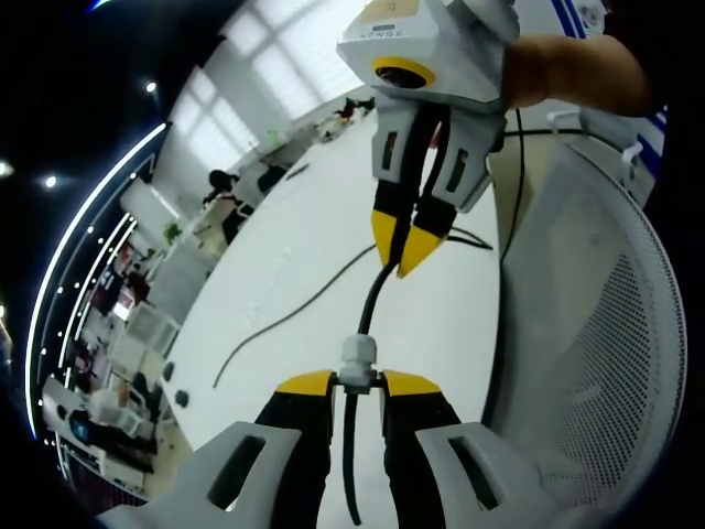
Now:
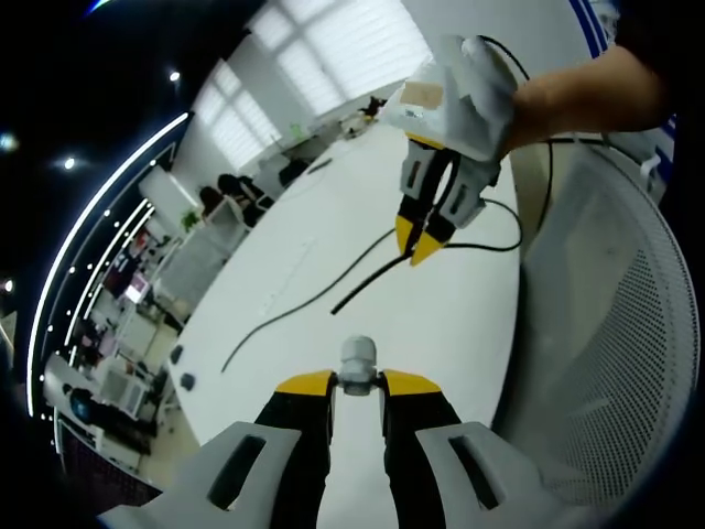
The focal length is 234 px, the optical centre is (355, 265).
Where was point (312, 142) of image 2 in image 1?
[289, 147]
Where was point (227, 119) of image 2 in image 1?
[205, 127]
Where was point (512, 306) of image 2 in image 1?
[494, 309]
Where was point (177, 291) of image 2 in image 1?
[164, 307]
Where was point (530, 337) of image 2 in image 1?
[513, 339]
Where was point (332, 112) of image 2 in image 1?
[308, 116]
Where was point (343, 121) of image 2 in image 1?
[319, 125]
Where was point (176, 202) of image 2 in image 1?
[158, 214]
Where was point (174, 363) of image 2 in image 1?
[167, 380]
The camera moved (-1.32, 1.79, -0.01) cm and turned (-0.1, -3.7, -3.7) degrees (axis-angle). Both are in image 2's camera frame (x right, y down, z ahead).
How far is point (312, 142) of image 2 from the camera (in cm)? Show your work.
Match in image 1: (289, 147)
Lens distortion: too large to triangulate
Estimated depth: about 220.5 cm
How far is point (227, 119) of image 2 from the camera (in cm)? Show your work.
Match in image 1: (205, 127)
Lens distortion: too large to triangulate
Estimated depth: about 258.2 cm
